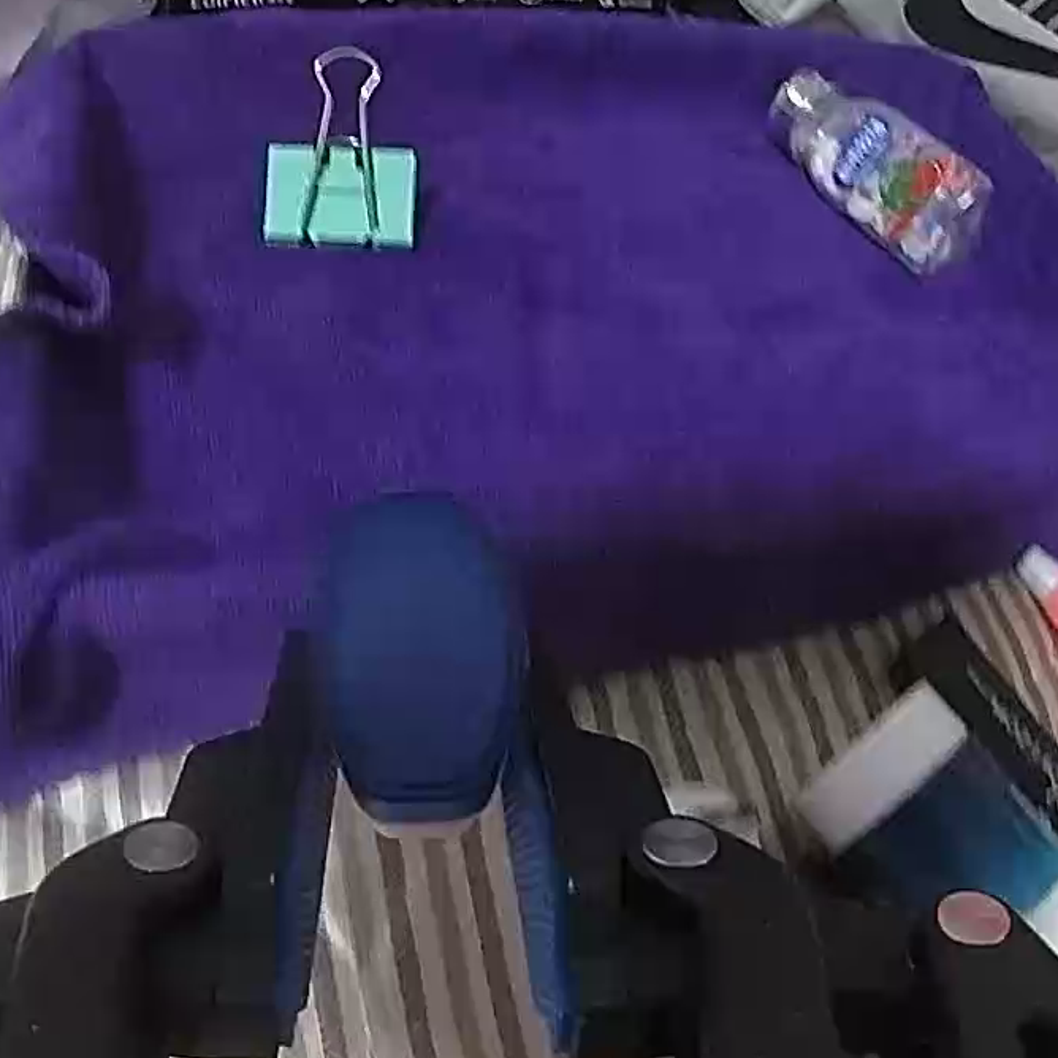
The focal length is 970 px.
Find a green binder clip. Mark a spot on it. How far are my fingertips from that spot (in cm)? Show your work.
Where the fingertips would meet: at (411, 663), depth ≈ 13.1 cm
Green binder clip: at (334, 194), depth ≈ 26.5 cm
Ahead = object depth - fingertip depth = 26.5 - 13.1 = 13.4 cm
Right of the fingertips ≈ -2.1 cm
Down from the fingertips ≈ -9.5 cm
Straight-line distance = sqrt(ahead^2 + right^2 + down^2) = sqrt(13.4^2 + (-2.1)^2 + (-9.5)^2) = 16.6 cm
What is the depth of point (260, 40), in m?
0.292
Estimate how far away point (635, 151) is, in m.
0.315
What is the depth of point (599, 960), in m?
0.067
